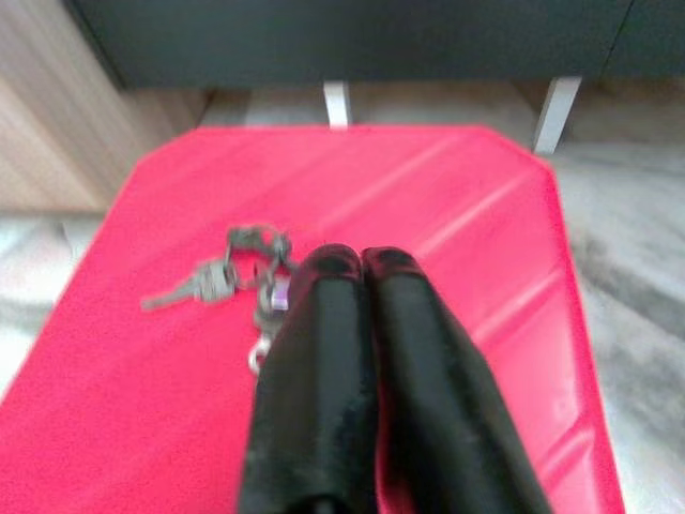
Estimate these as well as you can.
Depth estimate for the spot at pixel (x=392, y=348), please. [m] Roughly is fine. 0.06m
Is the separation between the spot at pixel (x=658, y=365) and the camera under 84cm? yep
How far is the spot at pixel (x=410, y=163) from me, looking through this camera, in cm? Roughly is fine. 26cm
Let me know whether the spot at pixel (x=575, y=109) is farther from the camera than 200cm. nope
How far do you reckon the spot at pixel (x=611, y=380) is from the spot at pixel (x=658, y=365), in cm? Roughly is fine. 7cm
